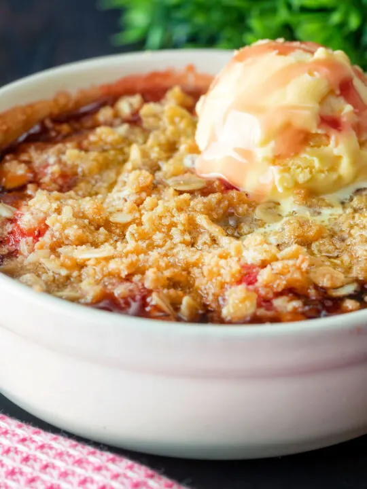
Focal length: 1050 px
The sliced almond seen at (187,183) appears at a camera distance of 38.0cm.
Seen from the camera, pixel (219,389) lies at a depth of 30.5cm.
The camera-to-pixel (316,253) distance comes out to 34.5cm.
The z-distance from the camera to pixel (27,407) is 33.8cm.
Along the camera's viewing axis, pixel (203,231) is 35.3cm out.
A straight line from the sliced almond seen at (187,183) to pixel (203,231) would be 3.3cm long.
